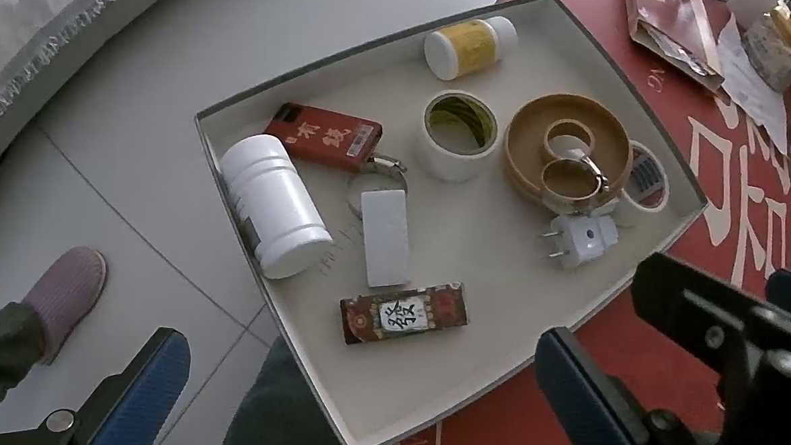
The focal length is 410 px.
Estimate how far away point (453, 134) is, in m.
0.253
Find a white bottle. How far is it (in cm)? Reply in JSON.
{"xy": [287, 236], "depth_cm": 19.5}
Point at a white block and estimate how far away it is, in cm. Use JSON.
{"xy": [380, 206], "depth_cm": 21.8}
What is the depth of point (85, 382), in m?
0.581
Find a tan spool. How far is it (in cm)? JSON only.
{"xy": [526, 154], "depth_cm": 24.4}
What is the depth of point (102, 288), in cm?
64.0
